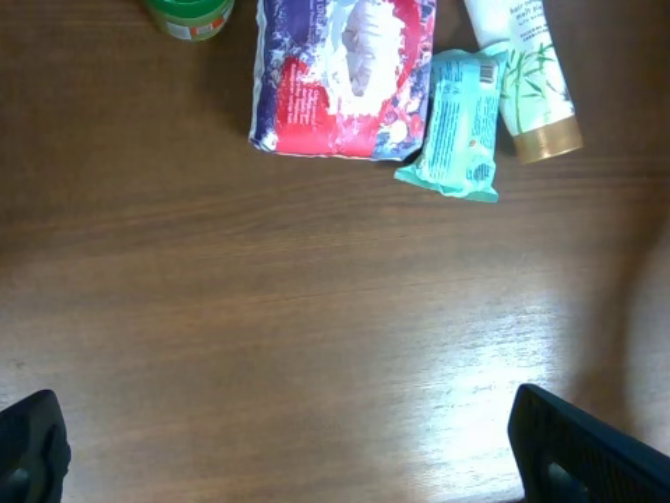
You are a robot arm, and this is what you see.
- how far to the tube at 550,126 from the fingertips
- 35.7 centimetres.
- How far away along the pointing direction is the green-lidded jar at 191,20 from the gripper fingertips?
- 26.0 centimetres.
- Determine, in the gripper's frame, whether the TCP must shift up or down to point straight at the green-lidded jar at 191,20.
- Up.
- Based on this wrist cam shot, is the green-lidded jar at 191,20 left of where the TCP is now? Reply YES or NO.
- YES.
